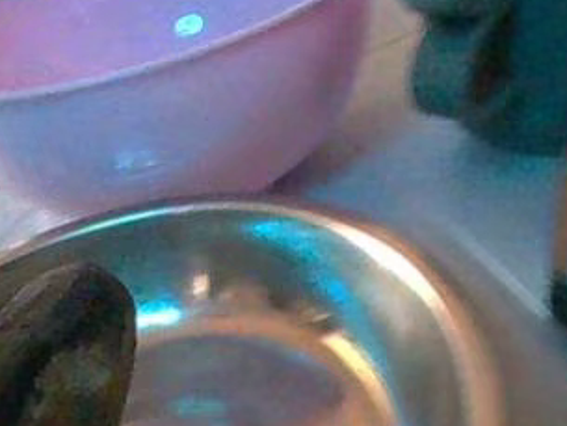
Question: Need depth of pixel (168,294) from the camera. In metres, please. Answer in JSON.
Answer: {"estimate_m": 0.188}

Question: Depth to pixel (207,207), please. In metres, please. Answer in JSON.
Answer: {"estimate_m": 0.186}

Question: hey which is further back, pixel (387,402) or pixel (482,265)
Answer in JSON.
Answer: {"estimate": "pixel (482,265)"}

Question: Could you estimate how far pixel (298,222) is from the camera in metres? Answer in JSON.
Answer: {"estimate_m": 0.171}

